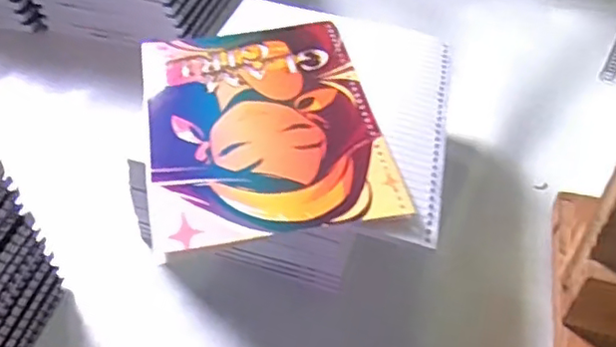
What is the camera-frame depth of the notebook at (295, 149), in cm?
40.9
